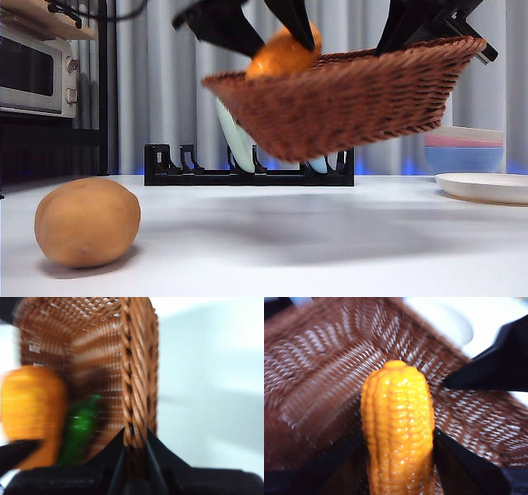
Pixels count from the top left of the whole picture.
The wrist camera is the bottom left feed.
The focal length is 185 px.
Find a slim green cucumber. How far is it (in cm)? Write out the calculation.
Location: (79, 429)
Opposite edges: (64, 427), (94, 432)
Span in pixels = √((94 - 64)² + (432 - 427)²) = 30 px
Real span ≈ 3.2 cm
Distance = focal length · real span / span in pixels = 185 · 3.2 / 30 = 19.7 cm
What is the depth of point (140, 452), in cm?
10.2
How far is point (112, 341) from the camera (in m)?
0.203
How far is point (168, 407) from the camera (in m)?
0.291
